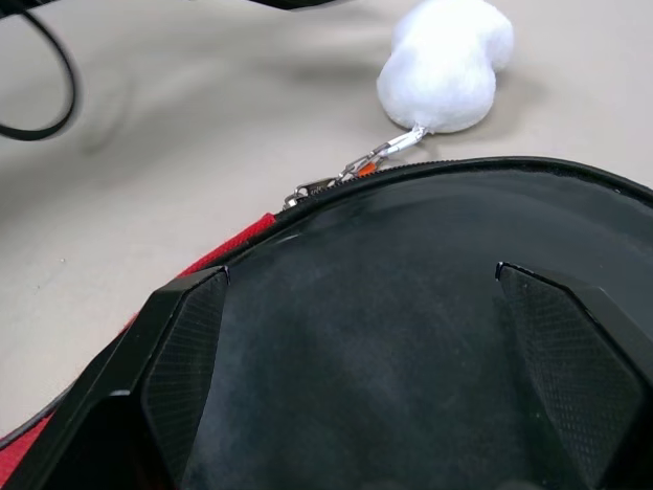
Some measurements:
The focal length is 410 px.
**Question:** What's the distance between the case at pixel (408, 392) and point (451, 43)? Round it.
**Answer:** 15 centimetres

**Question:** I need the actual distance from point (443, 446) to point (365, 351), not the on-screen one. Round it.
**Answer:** 3 centimetres

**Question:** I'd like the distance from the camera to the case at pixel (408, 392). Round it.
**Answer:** 10 centimetres

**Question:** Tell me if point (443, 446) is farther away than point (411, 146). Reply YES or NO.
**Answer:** NO

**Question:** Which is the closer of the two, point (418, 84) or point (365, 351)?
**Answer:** point (365, 351)

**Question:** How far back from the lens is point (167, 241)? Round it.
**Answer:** 18 centimetres

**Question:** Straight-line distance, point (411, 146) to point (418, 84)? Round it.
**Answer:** 3 centimetres

